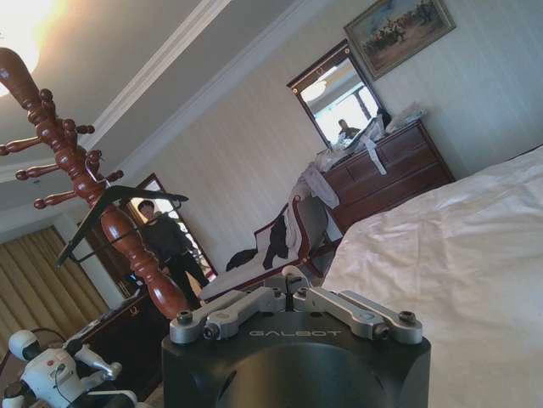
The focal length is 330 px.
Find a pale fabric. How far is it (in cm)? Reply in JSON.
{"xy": [42, 295], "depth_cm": 460.7}
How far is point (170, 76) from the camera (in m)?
3.295
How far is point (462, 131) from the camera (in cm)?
314.2
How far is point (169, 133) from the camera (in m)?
4.473
